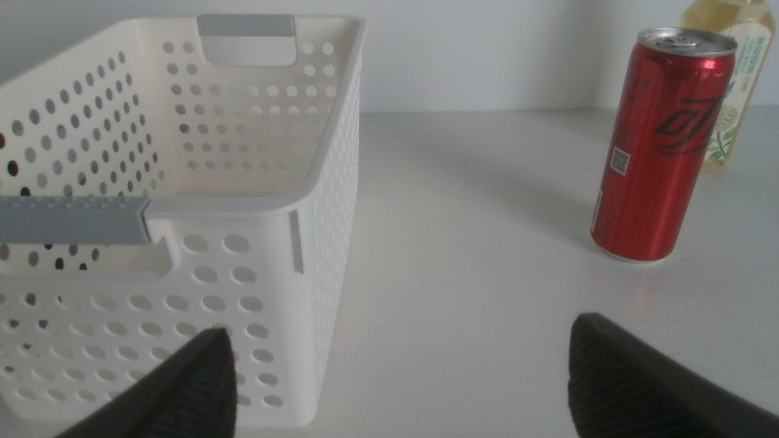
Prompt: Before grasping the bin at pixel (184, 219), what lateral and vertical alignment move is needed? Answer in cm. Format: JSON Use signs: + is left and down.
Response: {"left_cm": 7, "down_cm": -1}

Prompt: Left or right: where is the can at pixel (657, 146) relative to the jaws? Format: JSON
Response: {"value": "right"}

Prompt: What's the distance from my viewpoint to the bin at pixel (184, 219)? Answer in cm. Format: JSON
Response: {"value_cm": 18}

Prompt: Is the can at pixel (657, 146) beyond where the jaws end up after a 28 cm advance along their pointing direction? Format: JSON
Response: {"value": false}

